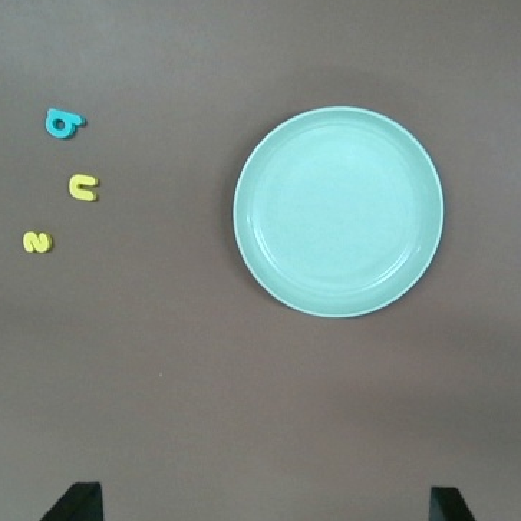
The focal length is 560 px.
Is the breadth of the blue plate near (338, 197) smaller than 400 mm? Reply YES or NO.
YES
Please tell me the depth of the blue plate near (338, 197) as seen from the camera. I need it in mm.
541 mm
